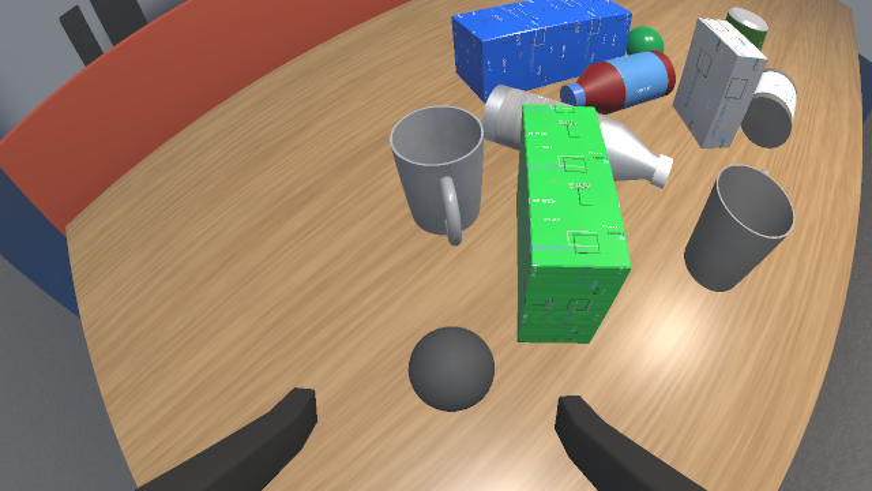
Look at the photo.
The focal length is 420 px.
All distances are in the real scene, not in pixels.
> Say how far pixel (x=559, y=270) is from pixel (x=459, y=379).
Around 0.087 m.
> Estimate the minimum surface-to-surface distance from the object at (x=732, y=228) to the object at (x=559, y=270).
Around 0.091 m.
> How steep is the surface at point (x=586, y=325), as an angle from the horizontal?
Around 90°.
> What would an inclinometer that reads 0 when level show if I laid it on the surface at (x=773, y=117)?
Around 90°.
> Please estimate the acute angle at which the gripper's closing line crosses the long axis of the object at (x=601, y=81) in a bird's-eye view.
Around 25°.
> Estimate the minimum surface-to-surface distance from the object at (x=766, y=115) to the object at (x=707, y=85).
Around 0.026 m.
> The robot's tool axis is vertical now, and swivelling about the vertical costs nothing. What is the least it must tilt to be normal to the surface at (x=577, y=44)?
Around 90°.
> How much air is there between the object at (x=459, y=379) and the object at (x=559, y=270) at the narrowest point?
Around 0.026 m.
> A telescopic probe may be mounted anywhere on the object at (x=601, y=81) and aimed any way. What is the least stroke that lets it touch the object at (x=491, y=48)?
Around 0.035 m.
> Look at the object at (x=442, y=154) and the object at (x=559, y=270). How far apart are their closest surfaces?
Around 0.029 m.
